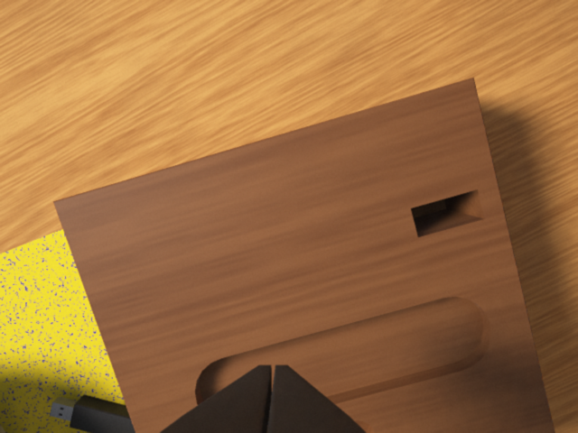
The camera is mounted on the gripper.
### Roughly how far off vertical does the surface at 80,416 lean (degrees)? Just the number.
90

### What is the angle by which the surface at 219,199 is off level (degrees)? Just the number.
0

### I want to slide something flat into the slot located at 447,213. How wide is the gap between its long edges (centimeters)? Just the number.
1.3

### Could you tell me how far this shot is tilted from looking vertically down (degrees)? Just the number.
7

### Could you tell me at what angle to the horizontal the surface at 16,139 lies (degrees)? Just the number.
0

